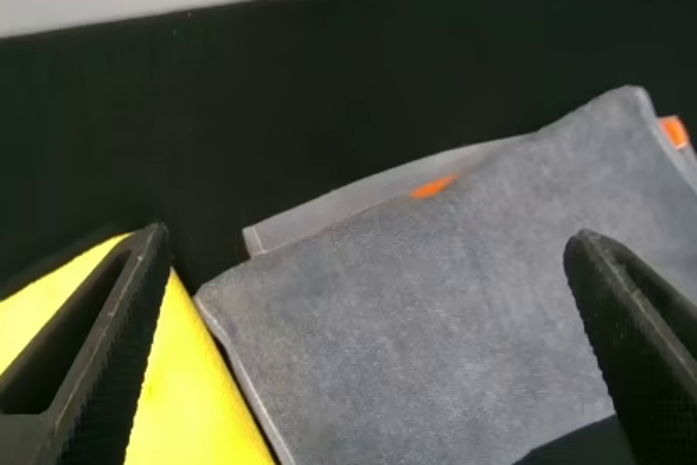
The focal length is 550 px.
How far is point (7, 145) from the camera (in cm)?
32.1
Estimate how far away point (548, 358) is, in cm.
33.0
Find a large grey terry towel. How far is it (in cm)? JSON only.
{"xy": [398, 327], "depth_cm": 31.9}
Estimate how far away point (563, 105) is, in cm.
38.6
